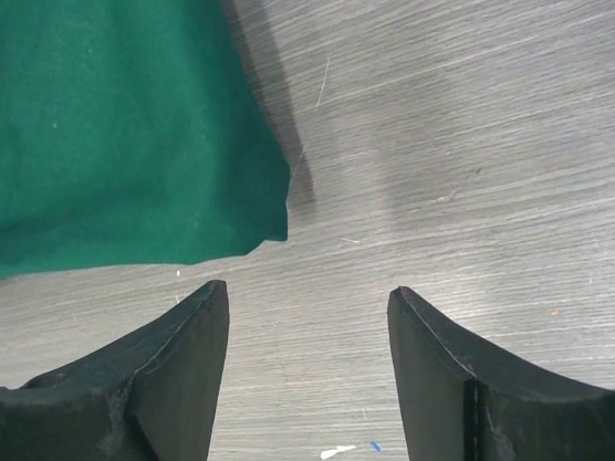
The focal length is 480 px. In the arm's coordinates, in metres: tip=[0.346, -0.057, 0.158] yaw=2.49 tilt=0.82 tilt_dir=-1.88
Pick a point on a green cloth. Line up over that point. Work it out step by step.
Green cloth: at (65, 148)
Where the gripper would land: (393, 241)
Error right in the image ≈ -0.177 m
Error up in the image ≈ 0.055 m
Image right, in the arm's axes = (cos(yaw), sin(yaw)) = (cos(2.49), sin(2.49)) = (-0.795, 0.606)
Image up, in the arm's axes = (-sin(yaw), cos(yaw)) = (-0.606, -0.795)
Move = error right · image right + error up · image up = -0.177 · (-0.795, 0.606) + 0.055 · (-0.606, -0.795) = (0.107, -0.151) m
Target = tip + move = (0.346, -0.057) + (0.107, -0.151) = (0.453, -0.208) m
Length of the move = √(0.107² + (-0.151)²) = 0.185 m
Lined up to begin with (within 0.02 m)? 0.185 ≥ 0.02, so no
